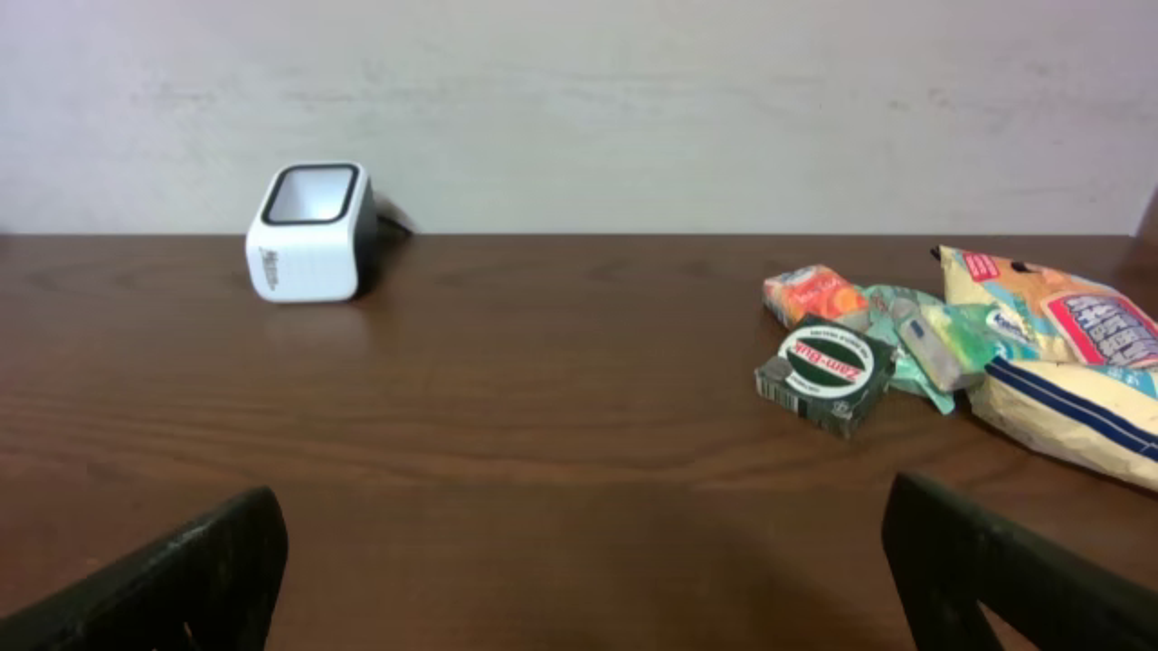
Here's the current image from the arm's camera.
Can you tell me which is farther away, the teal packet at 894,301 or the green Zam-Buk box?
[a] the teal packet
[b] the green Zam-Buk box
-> a
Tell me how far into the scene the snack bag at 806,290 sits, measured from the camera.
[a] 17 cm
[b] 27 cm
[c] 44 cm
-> c
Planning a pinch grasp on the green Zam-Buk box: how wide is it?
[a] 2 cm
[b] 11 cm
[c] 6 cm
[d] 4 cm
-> c
